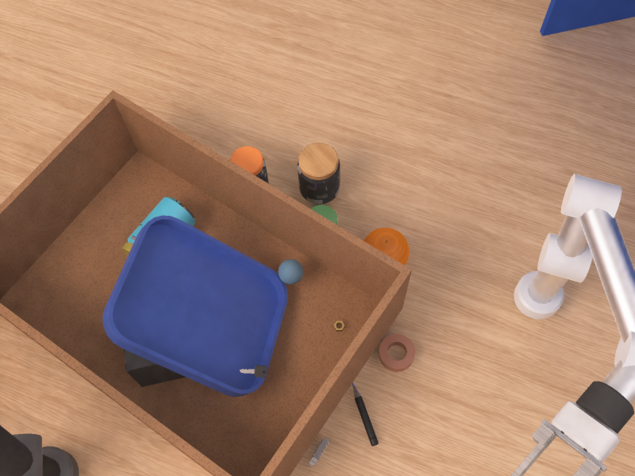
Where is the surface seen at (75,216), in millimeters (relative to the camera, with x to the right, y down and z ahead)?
(-444, -39, 1312)

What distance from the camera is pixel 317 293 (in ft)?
4.070

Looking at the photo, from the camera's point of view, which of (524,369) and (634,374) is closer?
(634,374)

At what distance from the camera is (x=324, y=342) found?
1.202 m

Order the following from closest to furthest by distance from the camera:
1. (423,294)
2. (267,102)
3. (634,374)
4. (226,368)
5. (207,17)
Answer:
1. (634,374)
2. (226,368)
3. (423,294)
4. (267,102)
5. (207,17)

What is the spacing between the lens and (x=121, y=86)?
1446 mm

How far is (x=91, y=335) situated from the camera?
47.95 inches

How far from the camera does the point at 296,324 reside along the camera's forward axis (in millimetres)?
1217

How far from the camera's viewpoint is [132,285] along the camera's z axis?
1.091m

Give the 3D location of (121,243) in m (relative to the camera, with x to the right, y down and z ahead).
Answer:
(-0.354, 0.009, 1.292)

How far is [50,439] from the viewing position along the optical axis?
1.148m

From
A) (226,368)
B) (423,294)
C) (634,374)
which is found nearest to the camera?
(634,374)

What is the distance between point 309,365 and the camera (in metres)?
1.186

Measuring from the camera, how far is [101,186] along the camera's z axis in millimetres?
1332

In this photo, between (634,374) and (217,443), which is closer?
(634,374)

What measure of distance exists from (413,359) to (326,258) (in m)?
0.222

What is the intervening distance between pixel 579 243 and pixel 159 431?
0.647 metres

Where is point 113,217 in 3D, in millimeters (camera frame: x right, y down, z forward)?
(-375, -37, 1314)

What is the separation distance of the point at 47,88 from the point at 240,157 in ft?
1.618

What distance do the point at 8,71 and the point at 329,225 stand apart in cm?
81.4

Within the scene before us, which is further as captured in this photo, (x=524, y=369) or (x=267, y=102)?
(x=267, y=102)

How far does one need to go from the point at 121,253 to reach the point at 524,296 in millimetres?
705

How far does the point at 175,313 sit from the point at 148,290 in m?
0.056
